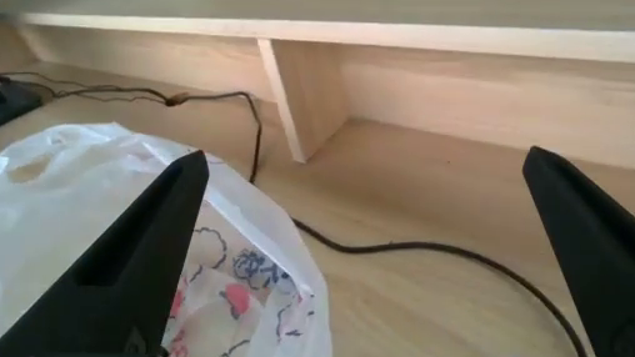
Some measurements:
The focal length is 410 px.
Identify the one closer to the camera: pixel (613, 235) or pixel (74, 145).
pixel (613, 235)
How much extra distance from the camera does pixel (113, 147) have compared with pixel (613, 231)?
approx. 26.4 cm
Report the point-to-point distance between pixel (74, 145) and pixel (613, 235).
approx. 37.3 cm
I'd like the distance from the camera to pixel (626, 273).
approx. 7.6 cm
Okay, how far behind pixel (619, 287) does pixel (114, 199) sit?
approx. 27.6 cm
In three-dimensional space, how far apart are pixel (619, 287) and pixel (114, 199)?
approx. 36.0 cm
